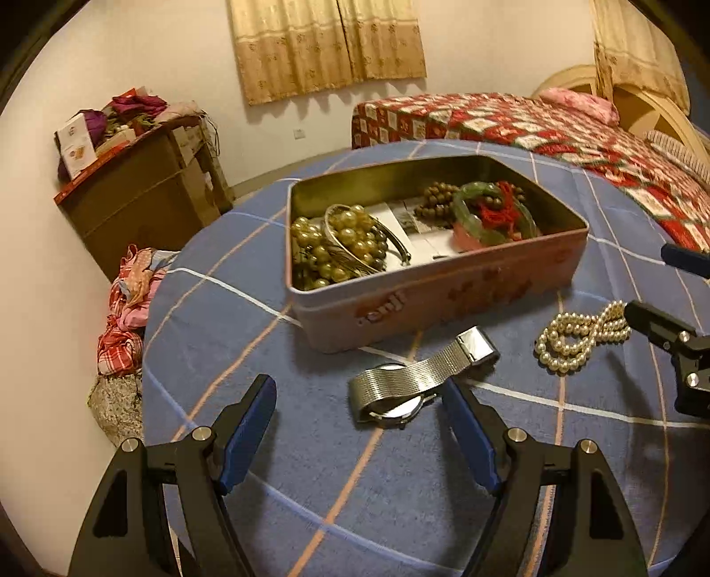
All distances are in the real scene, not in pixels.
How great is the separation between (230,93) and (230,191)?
0.800 metres

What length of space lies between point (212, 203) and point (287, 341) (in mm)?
1277

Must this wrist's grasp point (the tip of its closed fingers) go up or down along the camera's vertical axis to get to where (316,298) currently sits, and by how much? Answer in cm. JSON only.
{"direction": "up", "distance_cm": 3.8}

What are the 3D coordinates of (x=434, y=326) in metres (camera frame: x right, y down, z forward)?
(0.044, 0.012, 0.153)

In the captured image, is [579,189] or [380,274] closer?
[380,274]

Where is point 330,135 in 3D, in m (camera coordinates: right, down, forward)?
(-0.230, -1.406, 1.938)

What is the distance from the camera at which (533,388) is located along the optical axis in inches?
4.61

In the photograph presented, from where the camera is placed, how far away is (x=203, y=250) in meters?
0.245

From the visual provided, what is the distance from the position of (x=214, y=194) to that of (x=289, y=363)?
191.1 centimetres

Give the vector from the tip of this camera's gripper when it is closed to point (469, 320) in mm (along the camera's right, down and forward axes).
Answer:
(66, -26, 22)

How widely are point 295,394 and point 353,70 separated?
2.318m

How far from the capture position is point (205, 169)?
4.578 ft

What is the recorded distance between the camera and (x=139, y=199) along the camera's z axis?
0.743 meters

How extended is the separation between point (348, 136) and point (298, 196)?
2.214 m

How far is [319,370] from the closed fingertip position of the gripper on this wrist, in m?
0.025

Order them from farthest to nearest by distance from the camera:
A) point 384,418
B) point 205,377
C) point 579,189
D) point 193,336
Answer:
point 579,189 > point 193,336 > point 205,377 > point 384,418

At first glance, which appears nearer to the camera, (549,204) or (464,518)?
(464,518)

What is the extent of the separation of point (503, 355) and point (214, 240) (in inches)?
10.96

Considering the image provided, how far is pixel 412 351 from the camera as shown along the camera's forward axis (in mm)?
146

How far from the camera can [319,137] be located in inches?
75.45

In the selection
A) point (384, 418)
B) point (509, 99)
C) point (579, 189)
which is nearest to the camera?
point (384, 418)

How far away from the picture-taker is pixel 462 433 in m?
0.086

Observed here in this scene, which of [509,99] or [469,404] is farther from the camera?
[509,99]

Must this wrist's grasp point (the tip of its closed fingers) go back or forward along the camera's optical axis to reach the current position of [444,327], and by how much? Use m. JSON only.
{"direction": "forward", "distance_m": 0.022}

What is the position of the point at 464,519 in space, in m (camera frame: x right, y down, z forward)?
(0.044, 0.088, 0.080)

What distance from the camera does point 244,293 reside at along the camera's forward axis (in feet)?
0.621

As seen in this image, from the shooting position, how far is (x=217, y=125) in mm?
1512
